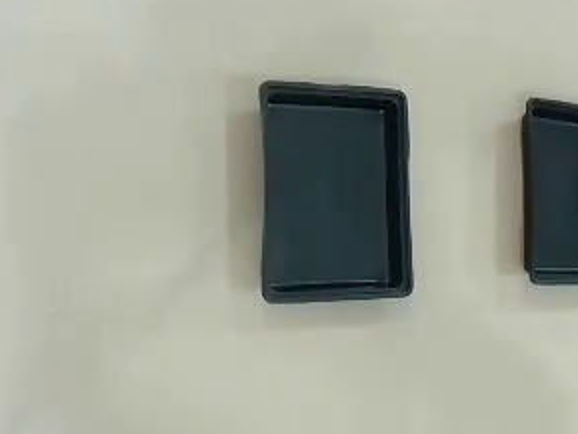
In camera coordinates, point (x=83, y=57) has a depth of 60.7 centimetres.
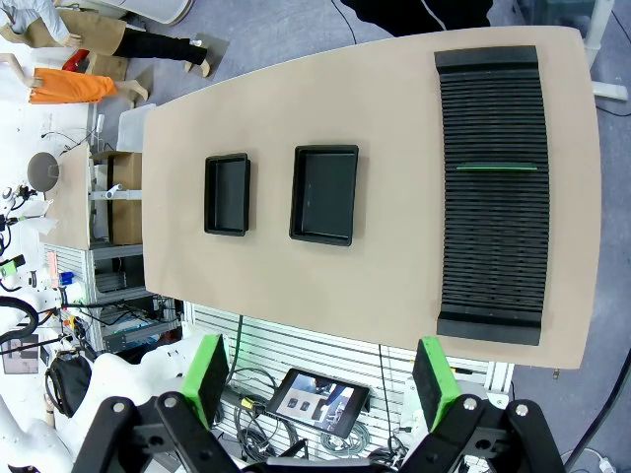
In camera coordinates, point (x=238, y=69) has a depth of 190.3 centimetres.
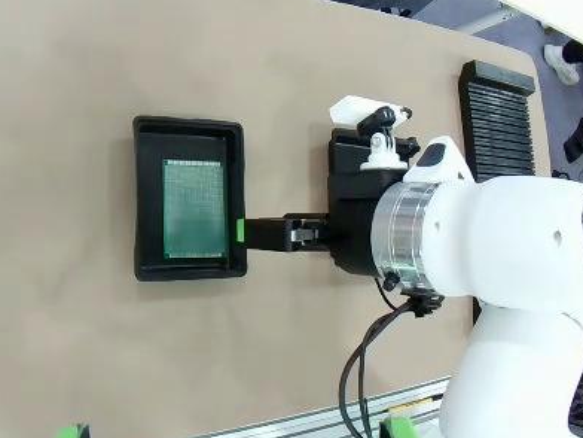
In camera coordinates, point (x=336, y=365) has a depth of 74.2 centimetres.
